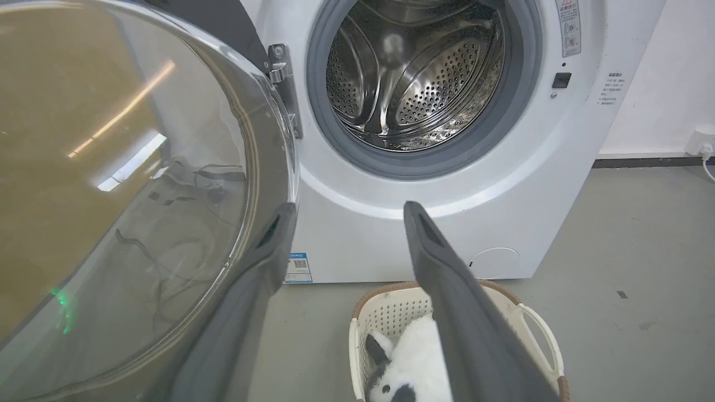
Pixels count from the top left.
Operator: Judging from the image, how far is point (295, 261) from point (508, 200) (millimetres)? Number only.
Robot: 455
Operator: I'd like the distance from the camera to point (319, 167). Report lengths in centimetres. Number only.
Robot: 49.0
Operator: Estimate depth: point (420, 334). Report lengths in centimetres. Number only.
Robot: 46.9
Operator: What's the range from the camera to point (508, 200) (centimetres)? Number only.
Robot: 50.5
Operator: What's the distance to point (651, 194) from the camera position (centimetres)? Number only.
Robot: 90.7
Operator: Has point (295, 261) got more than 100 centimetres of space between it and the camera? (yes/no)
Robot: No.
